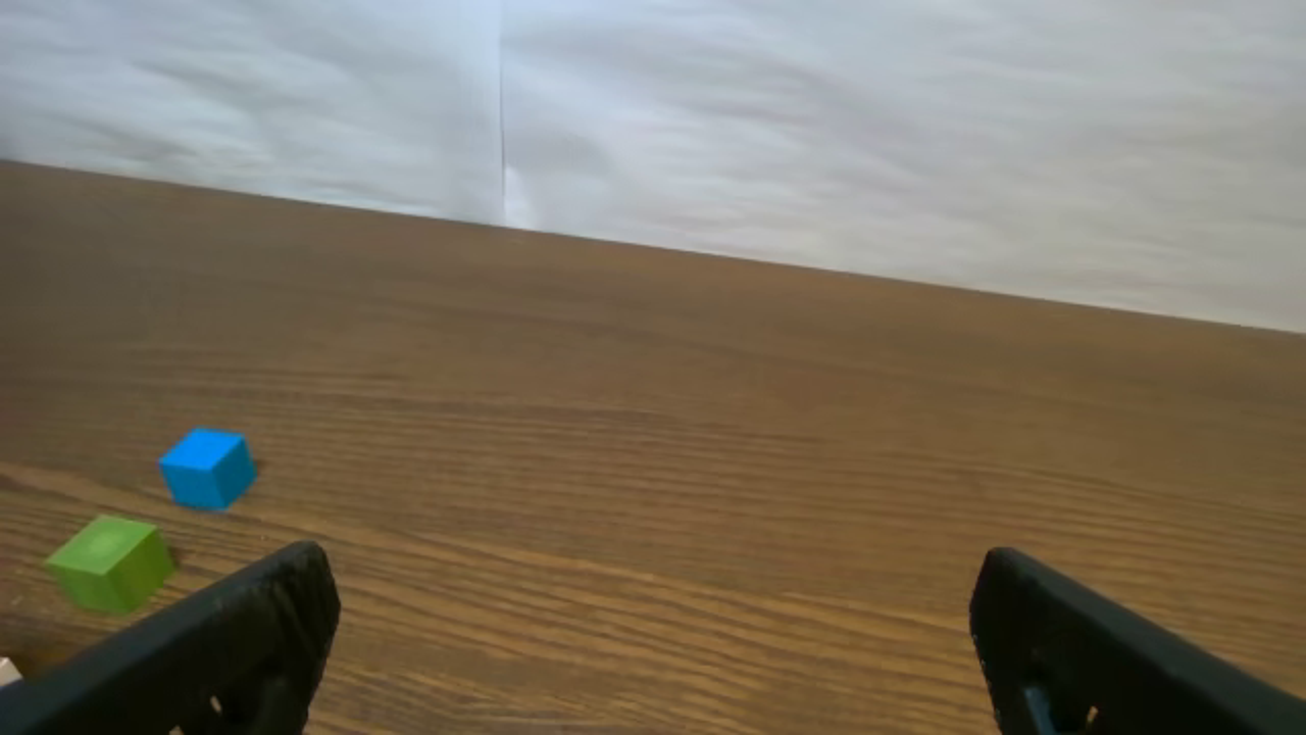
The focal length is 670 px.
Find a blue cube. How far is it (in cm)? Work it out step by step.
Location: (207, 466)
Edge pixels: (175, 499), (244, 439)
Apparent span = √((244 − 175)² + (499 − 439)²) = 91 px
Physical span ≈ 4.2 cm
Distance from the camera = focal length × physical span / apparent span = 670 × 4.2 / 91 = 30.9 cm
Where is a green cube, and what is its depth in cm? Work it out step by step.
Location: (111, 564)
Edge pixels: (83, 528), (144, 599)
Apparent span = √((144 − 83)² + (599 − 528)²) = 94 px
Physical span ≈ 3.8 cm
Distance from the camera = focal length × physical span / apparent span = 670 × 3.8 / 94 = 27.1 cm
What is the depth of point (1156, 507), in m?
0.379
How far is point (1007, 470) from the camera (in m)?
0.397
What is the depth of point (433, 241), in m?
0.603
